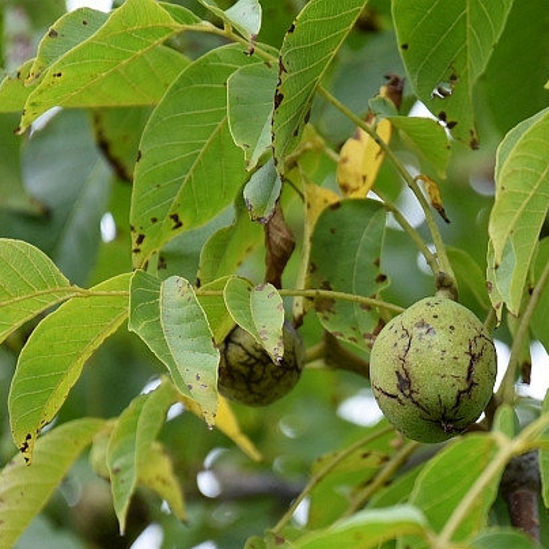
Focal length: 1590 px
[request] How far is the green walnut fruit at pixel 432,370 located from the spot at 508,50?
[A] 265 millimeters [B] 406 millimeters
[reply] [A] 265 millimeters
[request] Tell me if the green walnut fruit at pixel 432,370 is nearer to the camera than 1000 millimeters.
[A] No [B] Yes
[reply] [B] Yes
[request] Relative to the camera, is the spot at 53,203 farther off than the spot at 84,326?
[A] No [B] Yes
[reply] [B] Yes
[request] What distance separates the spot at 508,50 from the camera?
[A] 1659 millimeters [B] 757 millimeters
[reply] [B] 757 millimeters
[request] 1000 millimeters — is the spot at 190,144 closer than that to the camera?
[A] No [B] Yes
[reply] [B] Yes
